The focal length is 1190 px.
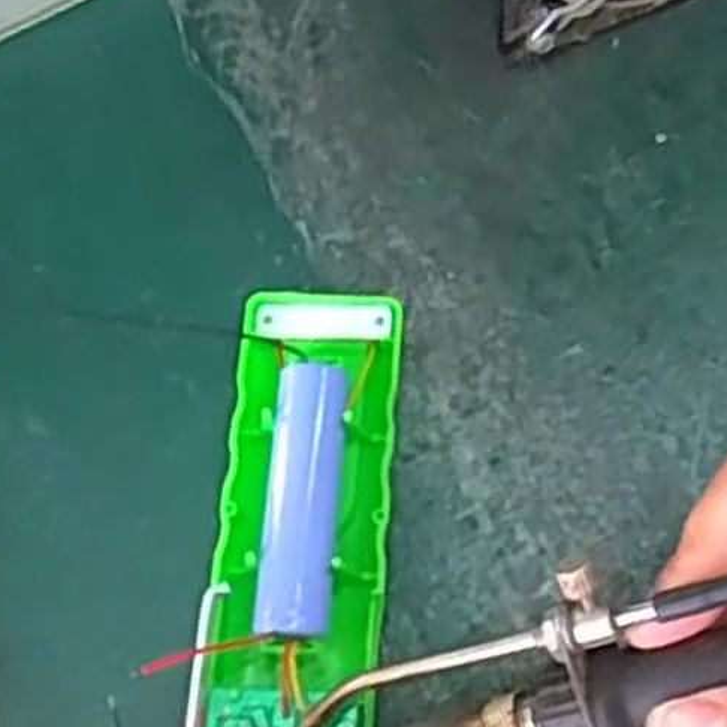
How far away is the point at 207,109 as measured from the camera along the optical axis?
362mm

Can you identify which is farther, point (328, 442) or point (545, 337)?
point (545, 337)

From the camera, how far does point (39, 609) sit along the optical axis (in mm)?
333

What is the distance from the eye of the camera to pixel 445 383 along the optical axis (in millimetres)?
334

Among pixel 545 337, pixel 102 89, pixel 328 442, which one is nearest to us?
pixel 328 442

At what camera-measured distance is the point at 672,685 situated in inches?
9.04

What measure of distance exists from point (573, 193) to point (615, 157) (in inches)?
0.67

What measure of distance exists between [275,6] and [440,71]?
0.06 m

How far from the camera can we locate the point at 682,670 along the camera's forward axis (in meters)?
0.23

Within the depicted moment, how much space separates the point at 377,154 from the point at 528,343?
0.238ft

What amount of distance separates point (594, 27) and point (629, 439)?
126 millimetres

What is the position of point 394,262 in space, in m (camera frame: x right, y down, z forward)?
(0.009, -0.029, 0.343)

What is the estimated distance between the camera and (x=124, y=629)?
0.33 m

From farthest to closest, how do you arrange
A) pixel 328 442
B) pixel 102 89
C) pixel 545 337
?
pixel 102 89 > pixel 545 337 > pixel 328 442

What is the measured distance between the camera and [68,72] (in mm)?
371

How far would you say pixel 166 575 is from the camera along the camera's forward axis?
1.083ft

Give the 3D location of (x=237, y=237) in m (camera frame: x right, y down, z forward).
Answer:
(-0.037, -0.037, 0.351)

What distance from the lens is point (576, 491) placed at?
0.32 metres

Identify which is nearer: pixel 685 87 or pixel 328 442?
pixel 328 442

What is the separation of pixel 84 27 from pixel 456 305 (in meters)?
0.15

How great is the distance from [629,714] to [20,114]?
250 mm

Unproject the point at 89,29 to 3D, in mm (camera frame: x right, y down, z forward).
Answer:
(-86, -105, 373)
